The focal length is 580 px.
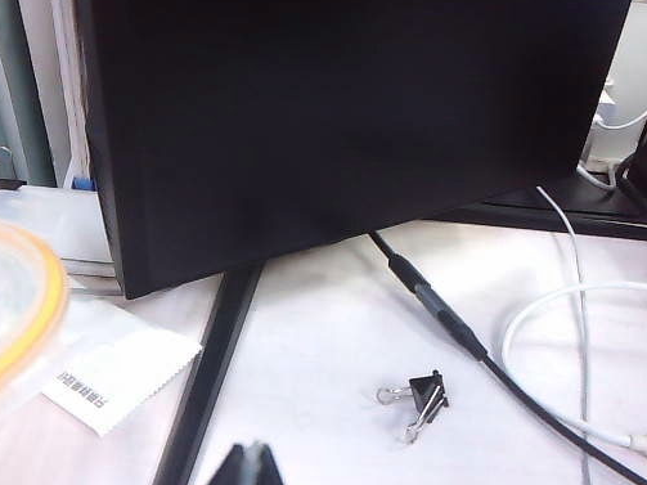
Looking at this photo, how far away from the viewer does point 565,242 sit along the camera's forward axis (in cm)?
48.8

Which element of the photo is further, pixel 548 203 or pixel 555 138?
pixel 548 203

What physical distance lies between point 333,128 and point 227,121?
65 millimetres

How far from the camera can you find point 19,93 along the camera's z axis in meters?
0.364

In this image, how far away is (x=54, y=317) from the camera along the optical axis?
0.240 metres

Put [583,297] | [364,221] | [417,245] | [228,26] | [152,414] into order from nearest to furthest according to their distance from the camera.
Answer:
1. [228,26]
2. [152,414]
3. [364,221]
4. [583,297]
5. [417,245]

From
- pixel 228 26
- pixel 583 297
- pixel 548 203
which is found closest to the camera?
pixel 228 26

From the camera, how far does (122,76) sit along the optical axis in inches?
9.43

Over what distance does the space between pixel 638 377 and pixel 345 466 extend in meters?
0.191

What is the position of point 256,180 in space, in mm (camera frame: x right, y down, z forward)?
(-35, -33, 305)

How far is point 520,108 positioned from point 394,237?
137mm

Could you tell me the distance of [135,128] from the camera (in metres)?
0.254

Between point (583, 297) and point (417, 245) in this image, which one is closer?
point (583, 297)

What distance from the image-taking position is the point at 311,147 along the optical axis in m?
0.314

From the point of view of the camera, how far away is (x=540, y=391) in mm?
335

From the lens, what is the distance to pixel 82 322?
1.113 feet

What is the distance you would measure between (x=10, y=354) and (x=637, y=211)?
52.2 cm

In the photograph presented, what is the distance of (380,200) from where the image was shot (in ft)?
1.209

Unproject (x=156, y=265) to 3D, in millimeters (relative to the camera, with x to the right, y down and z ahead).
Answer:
(-87, 12, 301)

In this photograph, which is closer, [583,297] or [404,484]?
[404,484]

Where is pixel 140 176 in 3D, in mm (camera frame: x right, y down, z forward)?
(-85, -30, 268)

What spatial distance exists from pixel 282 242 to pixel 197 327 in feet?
0.239

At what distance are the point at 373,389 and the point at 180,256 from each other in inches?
5.02
